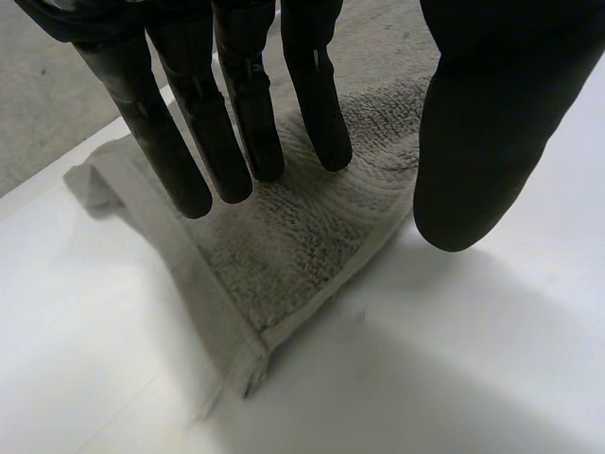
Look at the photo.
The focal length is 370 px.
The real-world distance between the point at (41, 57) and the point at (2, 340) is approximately 46.4 cm.
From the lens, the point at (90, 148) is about 50.6 cm away.
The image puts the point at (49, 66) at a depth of 51.8 cm.
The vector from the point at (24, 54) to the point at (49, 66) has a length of 2.9 cm.
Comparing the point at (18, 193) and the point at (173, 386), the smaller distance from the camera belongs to the point at (173, 386).
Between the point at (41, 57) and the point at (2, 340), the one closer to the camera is the point at (2, 340).
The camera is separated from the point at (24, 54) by 49.9 cm.
